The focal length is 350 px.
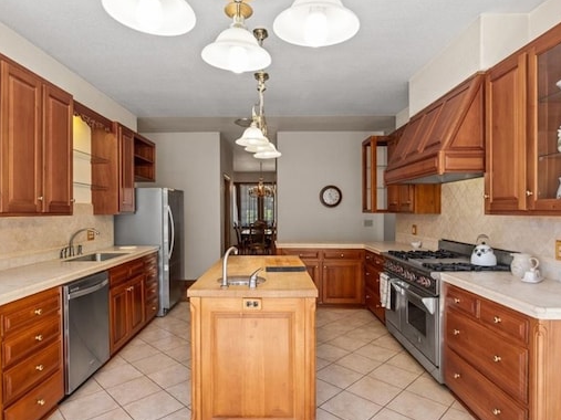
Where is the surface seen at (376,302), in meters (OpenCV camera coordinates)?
(1.17, 1.14, 4.33)

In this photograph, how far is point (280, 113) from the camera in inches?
190

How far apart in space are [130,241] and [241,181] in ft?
24.5

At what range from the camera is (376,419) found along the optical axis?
231cm

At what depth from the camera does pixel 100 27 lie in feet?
8.14

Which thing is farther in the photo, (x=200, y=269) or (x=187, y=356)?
(x=200, y=269)

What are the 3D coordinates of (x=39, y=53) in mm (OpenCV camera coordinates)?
(-2027, -1312, 2835)

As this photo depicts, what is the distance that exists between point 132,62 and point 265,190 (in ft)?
25.4

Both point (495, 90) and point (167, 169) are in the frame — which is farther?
point (167, 169)

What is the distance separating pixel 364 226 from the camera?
5.96 metres

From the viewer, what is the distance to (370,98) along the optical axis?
4.25 metres

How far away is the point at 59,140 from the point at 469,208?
362 centimetres

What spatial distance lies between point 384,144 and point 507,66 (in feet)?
8.32

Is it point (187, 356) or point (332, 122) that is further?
point (332, 122)

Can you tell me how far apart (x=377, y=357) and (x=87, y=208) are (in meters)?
3.37

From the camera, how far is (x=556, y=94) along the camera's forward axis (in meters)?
2.01

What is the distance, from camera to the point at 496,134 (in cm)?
242

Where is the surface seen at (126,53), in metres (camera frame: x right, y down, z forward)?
(-1.31, -1.33, 2.90)

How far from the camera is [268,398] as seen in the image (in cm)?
202

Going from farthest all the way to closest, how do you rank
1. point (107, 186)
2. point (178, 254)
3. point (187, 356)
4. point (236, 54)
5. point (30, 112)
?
point (178, 254)
point (107, 186)
point (187, 356)
point (30, 112)
point (236, 54)

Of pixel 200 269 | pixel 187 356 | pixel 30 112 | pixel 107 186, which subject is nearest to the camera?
pixel 30 112

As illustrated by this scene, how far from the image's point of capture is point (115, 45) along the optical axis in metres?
2.76

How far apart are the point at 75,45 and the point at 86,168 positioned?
1418mm
